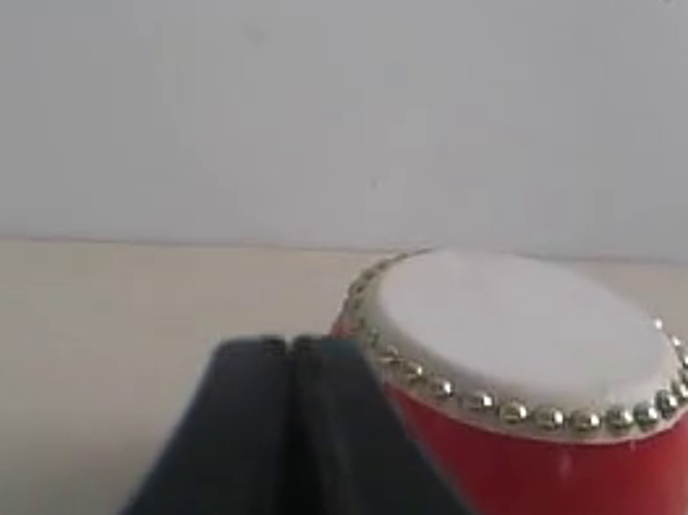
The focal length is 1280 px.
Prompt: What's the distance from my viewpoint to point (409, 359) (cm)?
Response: 43.1 centimetres

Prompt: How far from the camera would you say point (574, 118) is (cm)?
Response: 74.1 centimetres

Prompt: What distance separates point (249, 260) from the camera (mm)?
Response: 715 millimetres

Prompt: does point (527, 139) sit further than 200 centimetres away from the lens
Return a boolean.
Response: false

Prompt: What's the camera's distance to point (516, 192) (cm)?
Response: 75.5 centimetres

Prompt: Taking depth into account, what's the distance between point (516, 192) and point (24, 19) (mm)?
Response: 298 millimetres

